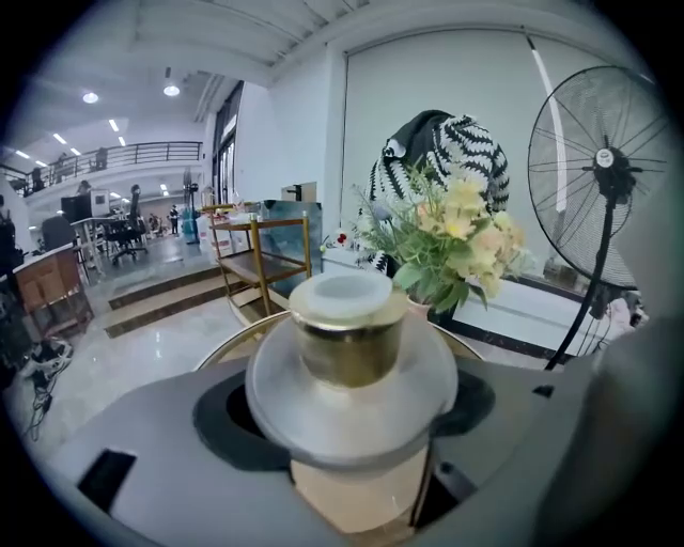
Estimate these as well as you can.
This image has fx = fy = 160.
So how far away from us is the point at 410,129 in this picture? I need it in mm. 482
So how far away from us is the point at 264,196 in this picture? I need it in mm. 1821
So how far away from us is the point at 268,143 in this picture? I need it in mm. 1572
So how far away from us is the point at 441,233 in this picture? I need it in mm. 134
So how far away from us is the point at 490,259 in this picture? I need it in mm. 142
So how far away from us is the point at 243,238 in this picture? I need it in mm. 1546
